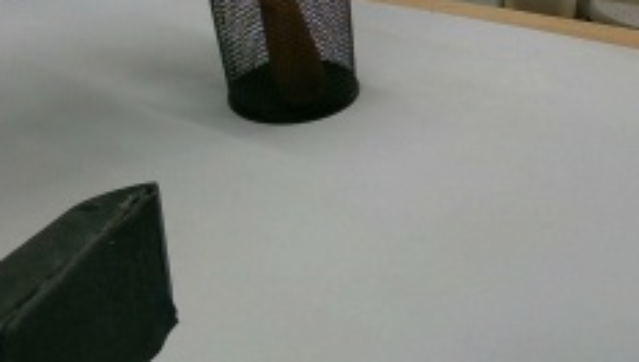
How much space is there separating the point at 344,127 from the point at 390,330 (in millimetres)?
154

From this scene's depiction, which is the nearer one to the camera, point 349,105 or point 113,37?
point 349,105

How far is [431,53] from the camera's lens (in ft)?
1.394

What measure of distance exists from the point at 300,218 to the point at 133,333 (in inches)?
7.65

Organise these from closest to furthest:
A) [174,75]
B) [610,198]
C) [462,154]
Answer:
[610,198]
[462,154]
[174,75]

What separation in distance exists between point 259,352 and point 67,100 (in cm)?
26.6

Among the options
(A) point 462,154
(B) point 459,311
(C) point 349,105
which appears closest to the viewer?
(B) point 459,311

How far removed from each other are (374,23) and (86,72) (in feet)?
0.725

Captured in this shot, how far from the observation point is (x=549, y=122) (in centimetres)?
32.6

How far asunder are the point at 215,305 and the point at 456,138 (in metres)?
0.159

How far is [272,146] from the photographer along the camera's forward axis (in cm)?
33.3

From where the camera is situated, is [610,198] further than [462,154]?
No

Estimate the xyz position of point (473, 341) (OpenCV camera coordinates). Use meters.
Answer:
(0.054, 0.056, 0.206)

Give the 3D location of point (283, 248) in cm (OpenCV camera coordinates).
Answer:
(-1.4, 2.9, 25.9)

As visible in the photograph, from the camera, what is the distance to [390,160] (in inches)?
12.14

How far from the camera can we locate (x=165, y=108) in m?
0.385

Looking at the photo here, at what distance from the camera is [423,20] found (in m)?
0.481

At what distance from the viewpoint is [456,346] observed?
8.05 inches

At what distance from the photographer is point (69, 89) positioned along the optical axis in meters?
0.425

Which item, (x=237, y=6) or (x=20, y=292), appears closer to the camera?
(x=20, y=292)

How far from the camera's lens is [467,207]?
269 mm

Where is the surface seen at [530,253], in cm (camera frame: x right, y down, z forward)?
(8.7, 3.0, 23.9)

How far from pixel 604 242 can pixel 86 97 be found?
1.089 feet
